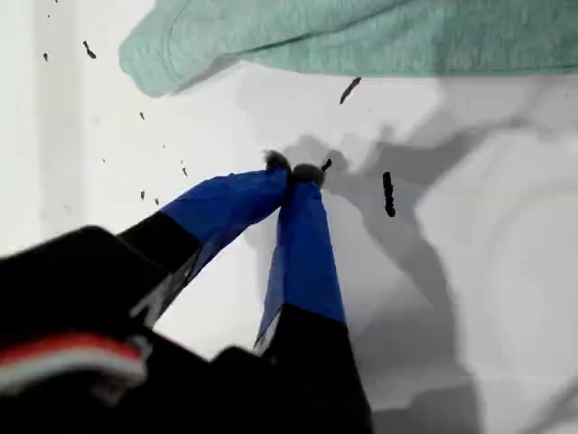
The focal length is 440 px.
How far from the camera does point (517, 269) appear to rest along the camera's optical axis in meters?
0.163

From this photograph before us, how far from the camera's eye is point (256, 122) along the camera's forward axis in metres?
0.195

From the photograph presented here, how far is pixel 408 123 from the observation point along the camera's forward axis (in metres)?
0.167

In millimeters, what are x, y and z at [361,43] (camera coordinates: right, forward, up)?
(28, 165, 64)

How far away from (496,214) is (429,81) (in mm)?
54

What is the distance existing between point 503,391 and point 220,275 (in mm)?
135

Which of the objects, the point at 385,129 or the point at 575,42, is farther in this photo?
the point at 385,129

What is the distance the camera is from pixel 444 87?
0.520 feet

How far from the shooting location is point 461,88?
0.156 m

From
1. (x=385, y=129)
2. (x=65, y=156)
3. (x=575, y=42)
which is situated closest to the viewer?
(x=575, y=42)

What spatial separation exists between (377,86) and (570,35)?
0.203ft

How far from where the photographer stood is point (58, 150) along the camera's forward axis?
0.256 metres

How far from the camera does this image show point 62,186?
0.860 ft

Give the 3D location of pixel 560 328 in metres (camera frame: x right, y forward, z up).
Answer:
(0.099, 0.162, -0.040)

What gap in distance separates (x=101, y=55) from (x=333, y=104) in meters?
0.125

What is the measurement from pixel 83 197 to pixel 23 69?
0.258ft

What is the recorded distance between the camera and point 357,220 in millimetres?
186

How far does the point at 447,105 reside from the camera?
6.28 inches

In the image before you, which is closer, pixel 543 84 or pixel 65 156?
pixel 543 84

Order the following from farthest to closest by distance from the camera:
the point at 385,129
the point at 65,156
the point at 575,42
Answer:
the point at 65,156, the point at 385,129, the point at 575,42

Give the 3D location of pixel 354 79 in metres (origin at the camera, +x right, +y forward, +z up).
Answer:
(0.026, 0.172, 0.053)

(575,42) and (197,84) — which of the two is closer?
(575,42)
